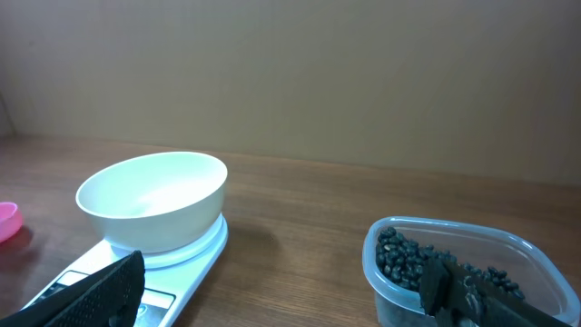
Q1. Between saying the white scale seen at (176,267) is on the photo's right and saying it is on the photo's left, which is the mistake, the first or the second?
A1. the first

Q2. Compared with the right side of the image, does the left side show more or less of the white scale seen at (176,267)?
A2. more

